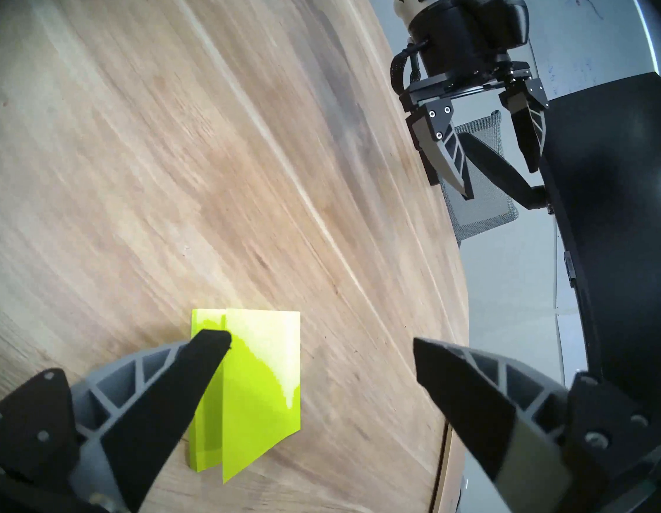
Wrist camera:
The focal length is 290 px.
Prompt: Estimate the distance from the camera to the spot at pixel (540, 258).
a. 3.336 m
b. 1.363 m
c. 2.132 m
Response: c

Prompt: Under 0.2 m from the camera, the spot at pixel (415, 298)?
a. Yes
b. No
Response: b

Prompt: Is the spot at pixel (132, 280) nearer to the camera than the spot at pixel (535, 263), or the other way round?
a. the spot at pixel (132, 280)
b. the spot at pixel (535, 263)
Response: a

